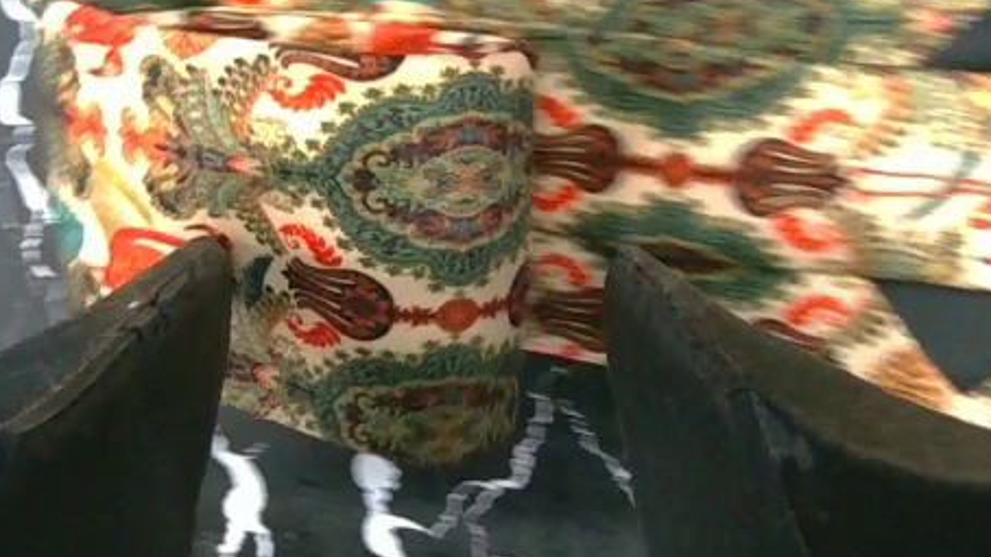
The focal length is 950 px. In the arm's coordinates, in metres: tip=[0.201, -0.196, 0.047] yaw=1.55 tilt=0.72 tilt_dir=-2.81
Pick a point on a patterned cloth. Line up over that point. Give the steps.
Patterned cloth: at (391, 199)
Spot straight below the gripper: (413, 265)
Gap right in the image: about 0.004 m
Gap up in the image: about 0.015 m
Image right, in the arm's axes = (cos(yaw), sin(yaw)) = (cos(1.55), sin(1.55)) = (0.021, 1.000)
Image up, in the arm's axes = (-sin(yaw), cos(yaw)) = (-1.000, 0.021)
Move = gap right * image right + gap up * image up = 0.004 * (0.021, 1.000) + 0.015 * (-1.000, 0.021) = (-0.015, 0.004) m
Goal = tip + move = (0.201, -0.196) + (-0.015, 0.004) = (0.186, -0.192) m
Length of the move = sqrt((-0.015)^2 + 0.004^2) = 0.016 m
Lined up already (within 0.02 m)? 0.016 < 0.02, so yes
